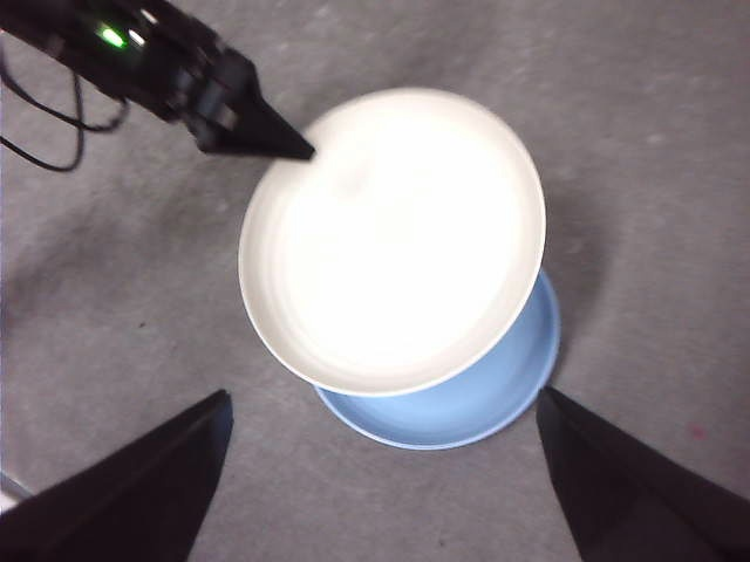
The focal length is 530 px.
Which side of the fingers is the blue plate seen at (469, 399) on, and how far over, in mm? Roughly 63 millimeters to the right for the blue plate seen at (469, 399).
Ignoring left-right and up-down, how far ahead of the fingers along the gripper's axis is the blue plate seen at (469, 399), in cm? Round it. Close to 23 centimeters.
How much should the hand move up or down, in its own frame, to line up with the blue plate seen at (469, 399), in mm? The up/down move of the end effector in its own frame that lines it up with the blue plate seen at (469, 399) is 155 millimeters down.
